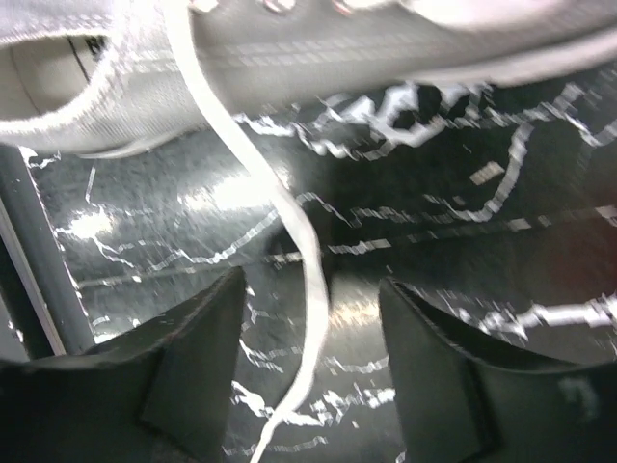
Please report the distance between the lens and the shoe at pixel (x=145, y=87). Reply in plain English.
Approximately 3.6 in.
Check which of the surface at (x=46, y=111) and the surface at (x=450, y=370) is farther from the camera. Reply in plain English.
That would be the surface at (x=46, y=111).
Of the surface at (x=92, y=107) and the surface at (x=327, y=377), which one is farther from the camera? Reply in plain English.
Probably the surface at (x=327, y=377).
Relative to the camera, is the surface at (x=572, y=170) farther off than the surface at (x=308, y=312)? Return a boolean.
false
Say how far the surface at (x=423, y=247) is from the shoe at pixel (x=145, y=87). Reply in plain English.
I get 4.6 in.
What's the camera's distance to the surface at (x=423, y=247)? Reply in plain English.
About 6.2 in from the camera.
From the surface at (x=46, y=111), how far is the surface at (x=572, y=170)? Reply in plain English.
Just about 7.9 in.
